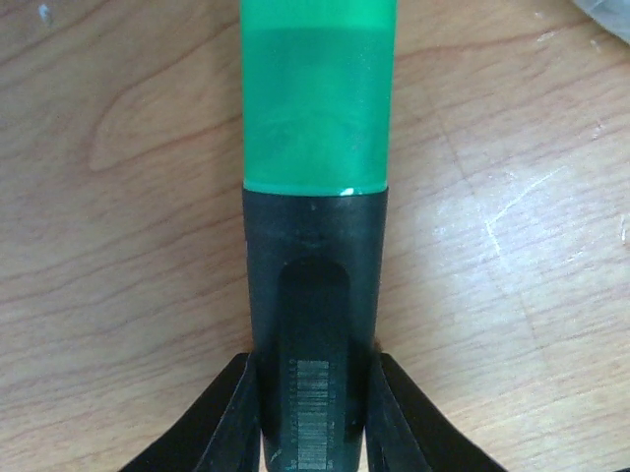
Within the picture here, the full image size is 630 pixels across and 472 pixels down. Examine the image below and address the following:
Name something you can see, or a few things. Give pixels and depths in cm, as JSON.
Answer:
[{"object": "barcode", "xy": [311, 403], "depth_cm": 8.0}, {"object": "smooth green marker", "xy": [315, 178], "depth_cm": 6.5}, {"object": "wooden bench", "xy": [118, 197], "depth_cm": 8.3}, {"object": "wood-grain counter", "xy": [118, 245], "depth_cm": 8.7}]

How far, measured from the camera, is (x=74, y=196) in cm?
8.3

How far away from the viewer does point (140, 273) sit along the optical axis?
89mm

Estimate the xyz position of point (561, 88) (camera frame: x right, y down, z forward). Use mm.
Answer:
(51, -30, 77)

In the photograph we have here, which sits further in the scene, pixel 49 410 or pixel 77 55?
pixel 49 410

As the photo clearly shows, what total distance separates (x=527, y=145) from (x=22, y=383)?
0.441 ft

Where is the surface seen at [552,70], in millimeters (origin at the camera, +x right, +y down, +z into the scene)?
(48, -34, 76)

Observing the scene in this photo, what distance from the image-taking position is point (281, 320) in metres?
0.074

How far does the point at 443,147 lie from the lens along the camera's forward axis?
81 millimetres

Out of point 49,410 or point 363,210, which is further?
point 49,410

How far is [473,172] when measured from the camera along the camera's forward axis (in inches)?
3.24

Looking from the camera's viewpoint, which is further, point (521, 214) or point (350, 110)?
point (521, 214)

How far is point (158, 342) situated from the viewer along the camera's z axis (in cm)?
9.5

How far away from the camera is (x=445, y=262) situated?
8.9cm

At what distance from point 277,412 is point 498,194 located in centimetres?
6.7

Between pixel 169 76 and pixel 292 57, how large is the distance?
0.097 feet

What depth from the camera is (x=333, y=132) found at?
0.063 meters
